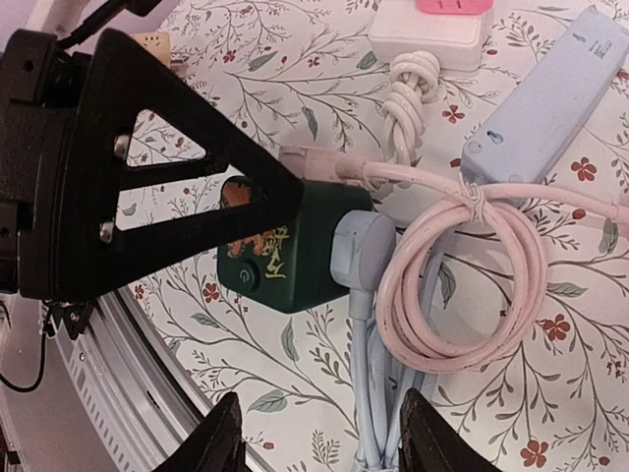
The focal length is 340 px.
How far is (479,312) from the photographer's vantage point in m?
0.168

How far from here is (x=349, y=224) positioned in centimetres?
14.2

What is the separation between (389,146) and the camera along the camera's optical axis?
196 mm

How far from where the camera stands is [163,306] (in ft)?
0.865

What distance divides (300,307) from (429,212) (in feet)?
0.224

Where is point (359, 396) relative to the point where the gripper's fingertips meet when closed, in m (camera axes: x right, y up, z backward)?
(0.020, -0.027, -0.059)

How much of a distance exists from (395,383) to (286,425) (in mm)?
87

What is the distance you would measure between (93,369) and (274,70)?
0.358 metres

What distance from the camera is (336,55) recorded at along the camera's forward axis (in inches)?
9.89

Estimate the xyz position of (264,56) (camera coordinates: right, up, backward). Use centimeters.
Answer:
(-4.9, 16.9, -28.6)

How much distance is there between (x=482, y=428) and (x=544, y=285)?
8.6cm

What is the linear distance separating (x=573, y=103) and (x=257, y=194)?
0.593 feet

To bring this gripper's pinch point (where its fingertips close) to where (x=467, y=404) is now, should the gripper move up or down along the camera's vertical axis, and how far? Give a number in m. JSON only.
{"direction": "down", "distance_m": 0.042}

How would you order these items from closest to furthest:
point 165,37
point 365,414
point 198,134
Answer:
1. point 198,134
2. point 365,414
3. point 165,37

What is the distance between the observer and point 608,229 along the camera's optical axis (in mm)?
143

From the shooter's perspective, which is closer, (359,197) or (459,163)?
(359,197)

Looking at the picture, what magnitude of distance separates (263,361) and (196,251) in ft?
0.475

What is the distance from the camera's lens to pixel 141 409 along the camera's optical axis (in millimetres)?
251

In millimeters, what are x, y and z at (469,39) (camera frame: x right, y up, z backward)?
(98, 124, -174)

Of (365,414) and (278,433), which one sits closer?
(365,414)

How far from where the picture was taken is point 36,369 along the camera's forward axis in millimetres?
352

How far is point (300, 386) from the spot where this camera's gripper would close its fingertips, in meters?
0.116

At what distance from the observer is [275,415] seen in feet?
0.660

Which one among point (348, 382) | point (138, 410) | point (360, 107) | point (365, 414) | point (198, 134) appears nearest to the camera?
point (198, 134)

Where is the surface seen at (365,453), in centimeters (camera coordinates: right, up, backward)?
(2.6, -11.4, -14.8)

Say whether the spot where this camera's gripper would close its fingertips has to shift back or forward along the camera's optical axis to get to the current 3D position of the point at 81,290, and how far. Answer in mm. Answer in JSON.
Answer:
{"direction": "back", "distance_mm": 27}

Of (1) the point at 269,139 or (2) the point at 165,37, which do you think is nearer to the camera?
(1) the point at 269,139
